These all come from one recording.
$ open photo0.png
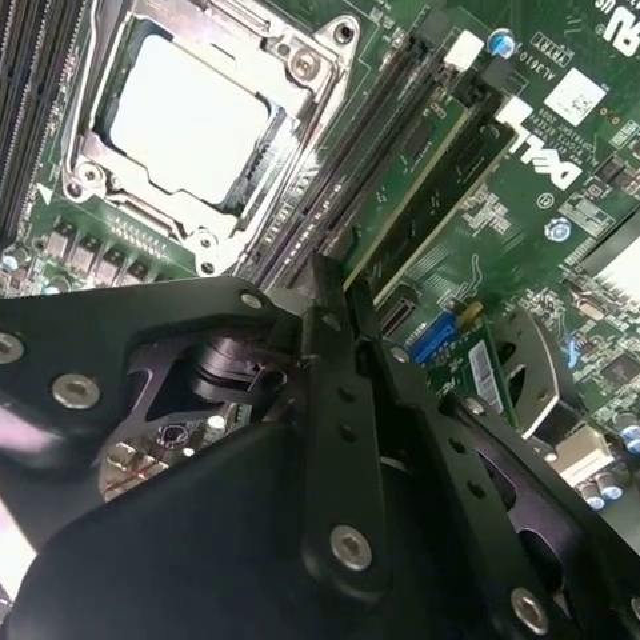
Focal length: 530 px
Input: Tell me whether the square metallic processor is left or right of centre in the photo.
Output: left
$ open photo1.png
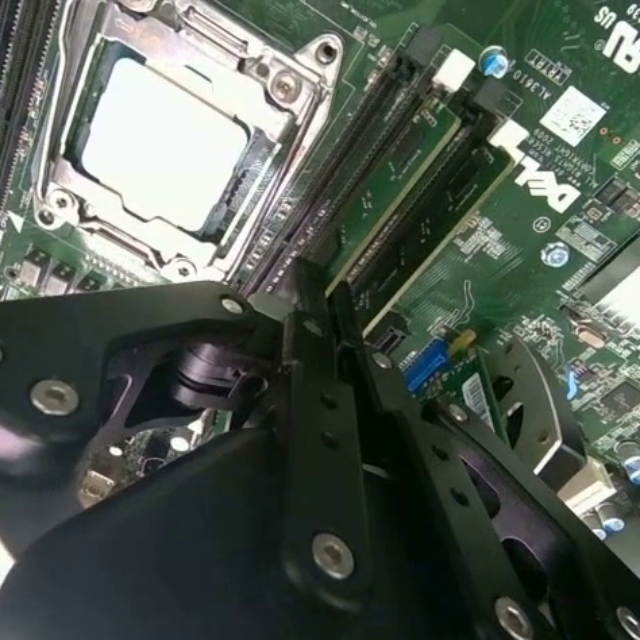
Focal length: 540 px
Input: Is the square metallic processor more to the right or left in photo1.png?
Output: left
